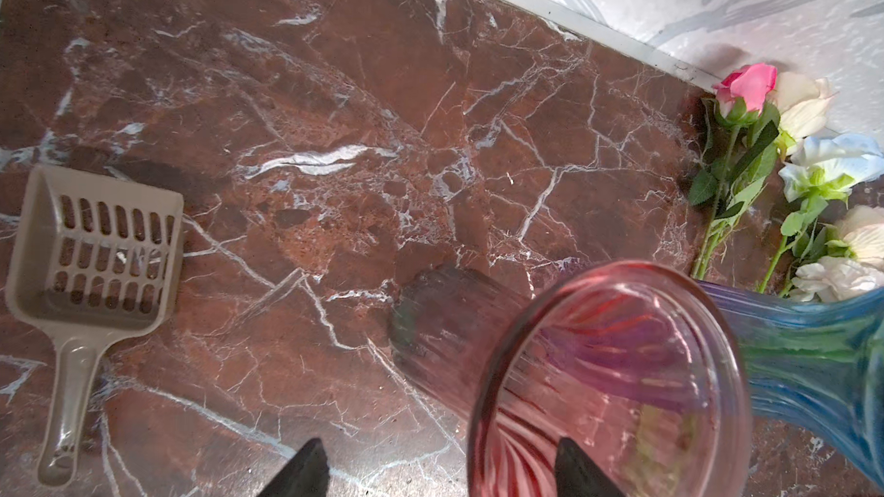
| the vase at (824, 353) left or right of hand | Right |
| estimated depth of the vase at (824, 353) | 152 millimetres |
